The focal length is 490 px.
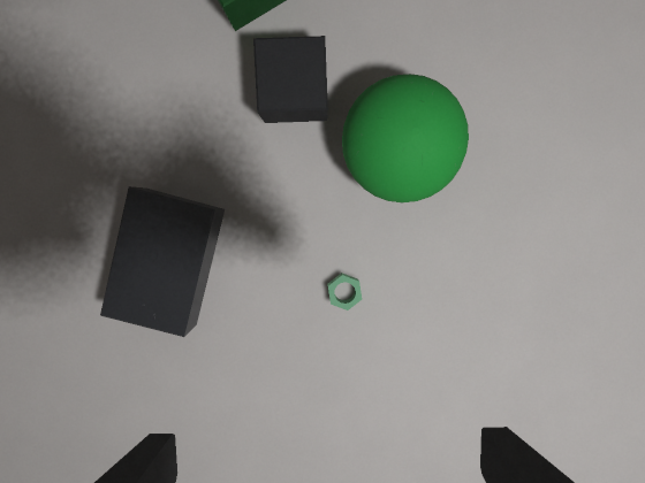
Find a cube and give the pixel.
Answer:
(290, 78)

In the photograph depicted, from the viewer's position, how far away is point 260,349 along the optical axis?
12.19 inches

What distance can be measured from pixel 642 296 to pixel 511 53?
171 mm

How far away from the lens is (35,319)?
1.010 feet

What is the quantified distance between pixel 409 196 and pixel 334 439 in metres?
0.167

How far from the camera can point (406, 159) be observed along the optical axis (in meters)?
0.238

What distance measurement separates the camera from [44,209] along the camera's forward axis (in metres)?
0.303

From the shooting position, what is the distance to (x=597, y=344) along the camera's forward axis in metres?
0.310

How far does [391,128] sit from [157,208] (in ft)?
0.437

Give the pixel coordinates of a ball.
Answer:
[404, 138]

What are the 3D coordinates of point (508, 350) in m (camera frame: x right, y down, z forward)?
(0.119, 0.069, 0.310)

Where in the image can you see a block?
[161,261]

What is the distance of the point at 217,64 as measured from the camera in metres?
0.297

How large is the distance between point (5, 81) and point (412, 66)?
240 mm

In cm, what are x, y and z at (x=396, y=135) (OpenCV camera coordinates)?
(3.5, -5.0, 23.5)

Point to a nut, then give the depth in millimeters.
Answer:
(349, 301), 299 millimeters

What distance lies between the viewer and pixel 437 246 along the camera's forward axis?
30.5cm

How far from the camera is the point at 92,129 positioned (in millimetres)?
299
